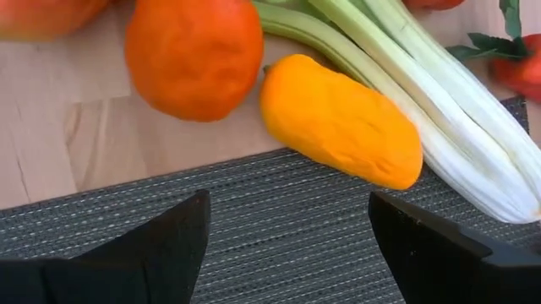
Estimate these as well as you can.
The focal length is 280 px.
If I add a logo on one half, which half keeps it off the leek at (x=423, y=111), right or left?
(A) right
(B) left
(B)

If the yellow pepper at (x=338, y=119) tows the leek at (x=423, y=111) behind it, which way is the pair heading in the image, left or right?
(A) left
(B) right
(A)

